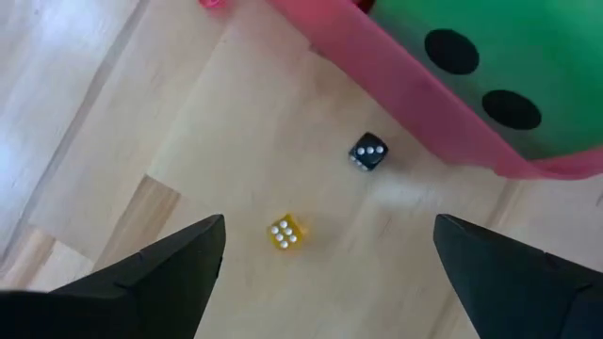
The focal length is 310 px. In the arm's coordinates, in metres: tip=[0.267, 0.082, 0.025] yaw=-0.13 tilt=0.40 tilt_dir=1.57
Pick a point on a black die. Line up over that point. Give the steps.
Black die: at (369, 150)
Going straight down, the gripper lands at: (329, 214)
Offset right in the image ≈ 0.018 m
Offset up in the image ≈ 0.031 m
Image right, in the arm's axes = (cos(yaw), sin(yaw)) = (cos(-0.13), sin(-0.13)) = (0.992, -0.130)
Image up, in the arm's axes = (-sin(yaw), cos(yaw)) = (0.130, 0.992)
Move = offset right × image right + offset up × image up = 0.018 × (0.992, -0.130) + 0.031 × (0.130, 0.992) = (0.022, 0.028) m
Goal = tip + move = (0.267, 0.082) + (0.022, 0.028) = (0.289, 0.110) m
Distance to move = √(0.022² + 0.028²) = 0.036 m
Lined up before moving (within 0.02 m)? 0.036 ≥ 0.02, so no
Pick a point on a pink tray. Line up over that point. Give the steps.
Pink tray: at (349, 38)
Going straight down, the gripper lands at: (329, 214)
Offset right in the image ≈ 0.006 m
Offset up in the image ≈ 0.068 m
Image right, in the arm's axes = (cos(yaw), sin(yaw)) = (cos(-0.13), sin(-0.13)) = (0.992, -0.130)
Image up, in the arm's axes = (-sin(yaw), cos(yaw)) = (0.130, 0.992)
Move = offset right × image right + offset up × image up = 0.006 × (0.992, -0.130) + 0.068 × (0.130, 0.992) = (0.015, 0.067) m
Goal = tip + move = (0.267, 0.082) + (0.015, 0.067) = (0.282, 0.149) m
Distance to move = √(0.015² + 0.067²) = 0.069 m
Lined up before moving (within 0.02 m)? 0.069 ≥ 0.02, so no
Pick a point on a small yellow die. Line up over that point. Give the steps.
Small yellow die: at (285, 232)
Going straight down, the gripper lands at: (329, 214)
Offset right in the image ≈ -0.020 m
Offset up in the image ≈ -0.007 m
Image right, in the arm's axes = (cos(yaw), sin(yaw)) = (cos(-0.13), sin(-0.13)) = (0.992, -0.130)
Image up, in the arm's axes = (-sin(yaw), cos(yaw)) = (0.130, 0.992)
Move = offset right × image right + offset up × image up = -0.020 × (0.992, -0.130) + (-0.007) × (0.130, 0.992) = (-0.021, -0.004) m
Goal = tip + move = (0.267, 0.082) + (-0.021, -0.004) = (0.246, 0.078) m
Distance to move = √((-0.021)² + (-0.004)²) = 0.021 m
Lined up before moving (within 0.02 m)? 0.021 ≥ 0.02, so no
